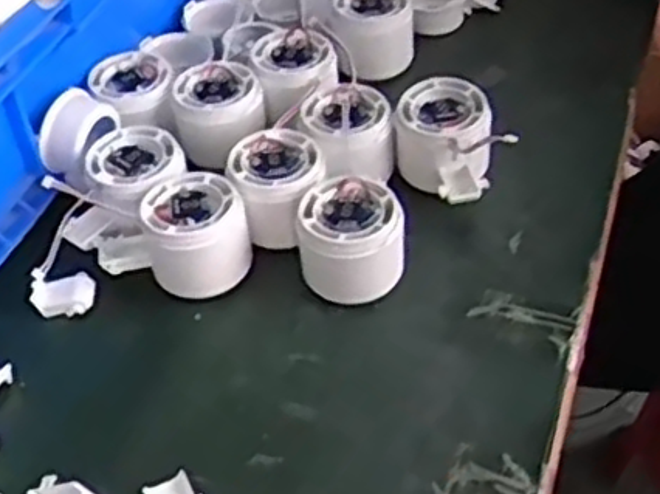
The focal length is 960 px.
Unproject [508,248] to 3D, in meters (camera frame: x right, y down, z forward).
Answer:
(0.107, 0.001, 0.572)

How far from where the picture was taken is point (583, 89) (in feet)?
2.271

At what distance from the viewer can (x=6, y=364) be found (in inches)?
20.21

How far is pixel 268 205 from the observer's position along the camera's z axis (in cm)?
54.9

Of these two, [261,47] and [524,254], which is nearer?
[524,254]

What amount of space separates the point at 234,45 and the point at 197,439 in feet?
0.965

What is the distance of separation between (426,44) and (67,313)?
345mm

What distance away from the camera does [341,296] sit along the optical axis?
1.780 ft

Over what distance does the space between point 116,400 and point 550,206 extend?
0.932 ft

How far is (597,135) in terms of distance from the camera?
642 mm

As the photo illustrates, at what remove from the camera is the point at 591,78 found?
27.55 inches

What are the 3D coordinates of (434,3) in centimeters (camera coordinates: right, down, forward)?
(8.1, -18.7, 72.9)

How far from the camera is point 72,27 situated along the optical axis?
567 mm

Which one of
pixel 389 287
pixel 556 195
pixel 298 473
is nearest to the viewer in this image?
pixel 298 473

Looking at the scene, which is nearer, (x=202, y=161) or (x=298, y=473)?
(x=298, y=473)

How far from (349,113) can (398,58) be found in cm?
13.4

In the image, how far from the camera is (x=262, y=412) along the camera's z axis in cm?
50.1

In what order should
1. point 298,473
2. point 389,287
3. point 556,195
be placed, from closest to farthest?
point 298,473 < point 389,287 < point 556,195

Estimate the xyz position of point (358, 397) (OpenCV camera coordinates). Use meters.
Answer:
(0.015, 0.077, 0.495)

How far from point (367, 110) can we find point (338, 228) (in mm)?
107

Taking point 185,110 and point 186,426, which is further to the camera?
point 185,110

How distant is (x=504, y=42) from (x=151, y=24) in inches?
10.50

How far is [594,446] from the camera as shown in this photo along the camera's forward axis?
1238 mm
